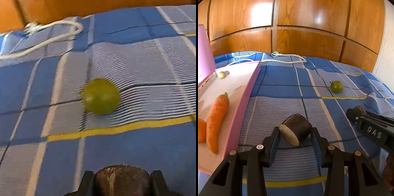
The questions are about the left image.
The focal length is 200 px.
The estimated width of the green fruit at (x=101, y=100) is 3.3 cm.
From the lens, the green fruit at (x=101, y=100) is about 16.2 cm away.
